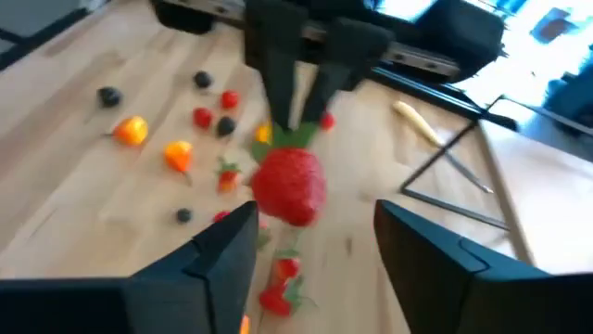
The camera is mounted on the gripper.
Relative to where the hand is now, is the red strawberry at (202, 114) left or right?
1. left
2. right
1
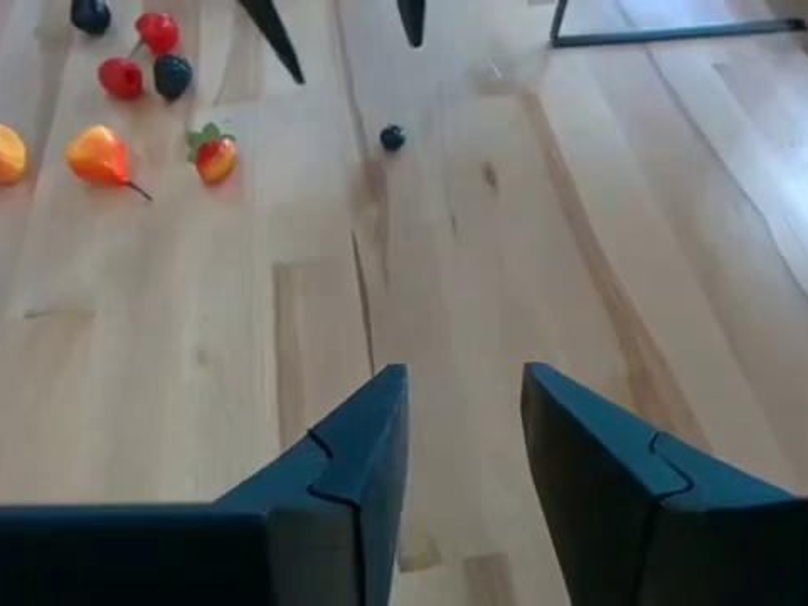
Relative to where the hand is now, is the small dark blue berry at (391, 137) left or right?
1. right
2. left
2
